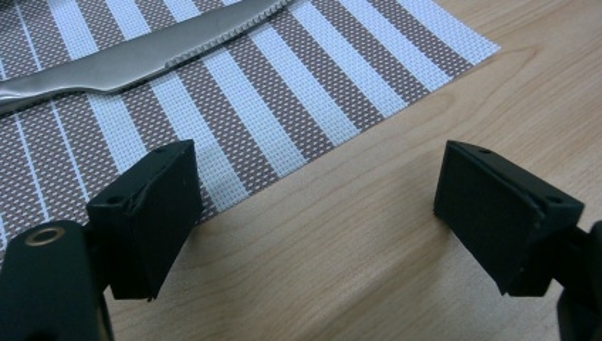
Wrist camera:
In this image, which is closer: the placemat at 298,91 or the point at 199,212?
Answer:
point at 199,212
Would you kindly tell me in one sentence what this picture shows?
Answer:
The picture shows two black gripper fingers over a light wood-grain table, with a silver-coloured knife lying on a striped mat.
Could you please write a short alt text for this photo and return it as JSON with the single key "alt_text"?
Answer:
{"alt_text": "A knife on a striped placemat on a wooden-looking table, with black gripper fingers in the foreground"}
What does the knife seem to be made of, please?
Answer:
It seems to be made of metal.
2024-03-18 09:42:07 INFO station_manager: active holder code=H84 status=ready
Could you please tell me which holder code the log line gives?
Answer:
The holder code is H84.
